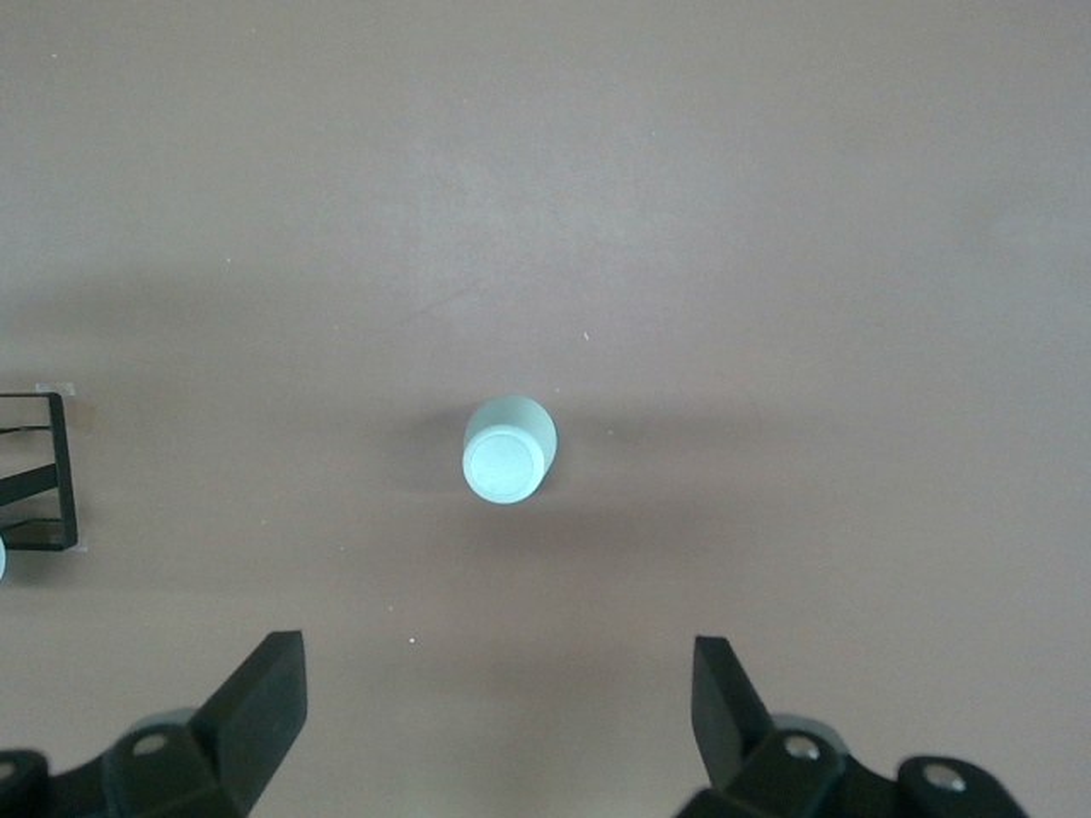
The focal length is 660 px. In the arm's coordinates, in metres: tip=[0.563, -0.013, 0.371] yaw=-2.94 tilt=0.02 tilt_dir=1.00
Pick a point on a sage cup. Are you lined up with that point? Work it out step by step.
Sage cup: at (507, 449)
Spot straight below the gripper: (535, 442)
Gap right in the image ≈ -0.020 m
Gap up in the image ≈ -0.003 m
Image right, in the arm's axes = (cos(yaw), sin(yaw)) = (cos(-2.94), sin(-2.94)) = (-0.980, -0.200)
Image up, in the arm's axes = (-sin(yaw), cos(yaw)) = (0.200, -0.980)
Move = gap right × image right + gap up × image up = -0.020 × (-0.980, -0.200) + (-0.003) × (0.200, -0.980) = (0.019, 0.007) m
Goal = tip + move = (0.563, -0.013) + (0.019, 0.007) = (0.582, -0.006) m
Distance to move = √(0.019² + 0.007²) = 0.02025 m
Lined up (within 0.02 m)? 0.02025 ≥ 0.02, so no
